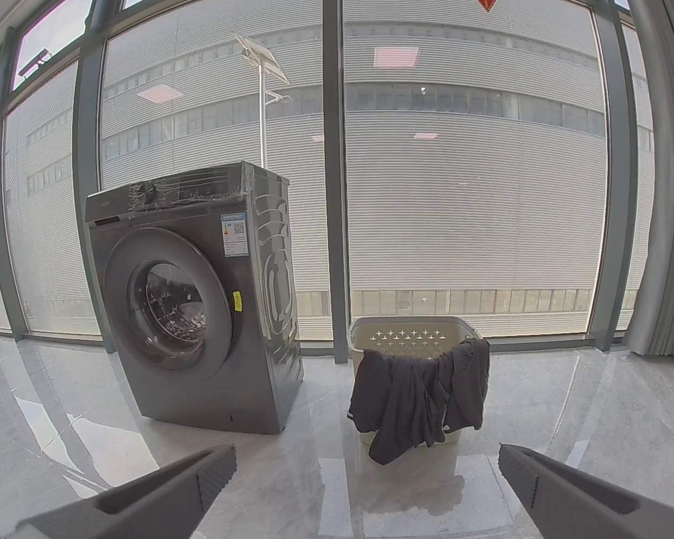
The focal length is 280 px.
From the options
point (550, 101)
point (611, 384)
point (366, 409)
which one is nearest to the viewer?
point (366, 409)

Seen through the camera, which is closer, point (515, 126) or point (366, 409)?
point (366, 409)

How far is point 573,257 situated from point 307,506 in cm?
162.5

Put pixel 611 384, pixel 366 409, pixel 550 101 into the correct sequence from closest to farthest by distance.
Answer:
pixel 366 409 → pixel 611 384 → pixel 550 101

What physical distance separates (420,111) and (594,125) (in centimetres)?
95.7

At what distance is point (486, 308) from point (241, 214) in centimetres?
121.8

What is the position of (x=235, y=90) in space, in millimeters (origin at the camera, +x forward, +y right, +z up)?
(1226, -494, 867)

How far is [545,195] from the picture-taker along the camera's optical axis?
116.8 centimetres

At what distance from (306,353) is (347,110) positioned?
46.01 inches

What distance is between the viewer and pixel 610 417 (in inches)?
26.21

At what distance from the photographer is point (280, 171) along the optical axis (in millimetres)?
1276

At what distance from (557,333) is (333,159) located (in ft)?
4.880

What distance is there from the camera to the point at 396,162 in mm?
1224

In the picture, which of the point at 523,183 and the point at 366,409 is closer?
the point at 366,409

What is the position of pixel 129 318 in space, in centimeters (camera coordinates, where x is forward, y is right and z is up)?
(76.5, -64.8, -13.4)

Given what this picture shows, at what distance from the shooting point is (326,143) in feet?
3.642

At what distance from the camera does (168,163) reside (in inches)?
52.62

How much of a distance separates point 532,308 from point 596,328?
1.465ft

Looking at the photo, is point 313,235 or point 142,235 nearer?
point 142,235

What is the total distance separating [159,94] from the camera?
1.271m

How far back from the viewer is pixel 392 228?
1.284 metres

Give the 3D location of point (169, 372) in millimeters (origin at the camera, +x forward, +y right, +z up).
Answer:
(763, -521, -303)

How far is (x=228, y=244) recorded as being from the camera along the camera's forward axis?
2.299 ft
